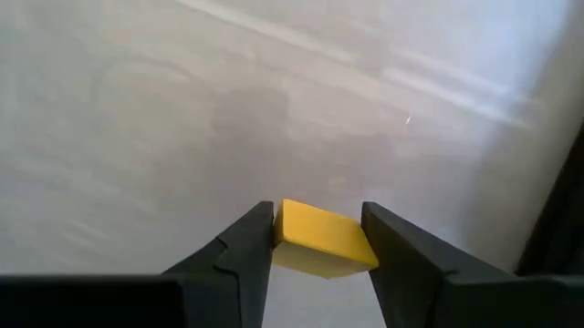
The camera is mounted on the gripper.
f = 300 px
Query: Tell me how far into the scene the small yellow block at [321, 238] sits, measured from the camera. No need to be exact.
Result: 9 centimeters
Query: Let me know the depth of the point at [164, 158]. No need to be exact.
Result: 15 centimeters
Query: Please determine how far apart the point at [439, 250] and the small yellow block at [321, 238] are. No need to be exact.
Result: 3 centimeters
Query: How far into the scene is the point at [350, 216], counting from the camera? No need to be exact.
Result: 16 centimeters
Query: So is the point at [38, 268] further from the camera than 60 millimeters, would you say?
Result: yes
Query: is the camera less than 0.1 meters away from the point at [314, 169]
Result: no
